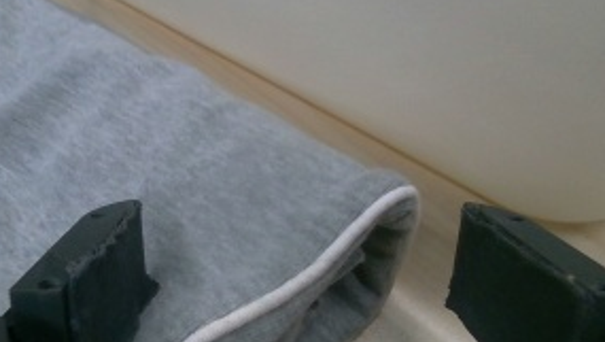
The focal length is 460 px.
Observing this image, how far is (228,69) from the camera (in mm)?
186

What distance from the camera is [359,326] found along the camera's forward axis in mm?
105

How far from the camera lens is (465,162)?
0.454 ft

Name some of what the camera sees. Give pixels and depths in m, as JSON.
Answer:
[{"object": "white tub", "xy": [444, 60], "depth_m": 0.116}]

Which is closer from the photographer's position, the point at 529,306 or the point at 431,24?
the point at 529,306

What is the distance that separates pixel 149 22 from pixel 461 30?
14.8 cm

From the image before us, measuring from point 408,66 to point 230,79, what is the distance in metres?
0.08

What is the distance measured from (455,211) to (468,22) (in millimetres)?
62

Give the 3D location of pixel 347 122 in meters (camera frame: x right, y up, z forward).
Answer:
(0.015, 0.017, 0.164)

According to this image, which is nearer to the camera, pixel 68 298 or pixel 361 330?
pixel 68 298

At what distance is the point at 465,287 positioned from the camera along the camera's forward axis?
0.09 meters

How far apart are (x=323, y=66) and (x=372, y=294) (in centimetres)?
7.4

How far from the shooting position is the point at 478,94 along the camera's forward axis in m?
0.12

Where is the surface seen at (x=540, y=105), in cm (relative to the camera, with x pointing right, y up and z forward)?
(5.3, 1.5, 11.0)

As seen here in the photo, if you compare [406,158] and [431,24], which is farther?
[406,158]

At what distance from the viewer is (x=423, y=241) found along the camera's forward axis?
0.459 feet

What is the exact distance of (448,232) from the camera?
0.14m

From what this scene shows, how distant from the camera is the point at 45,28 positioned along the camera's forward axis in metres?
0.17
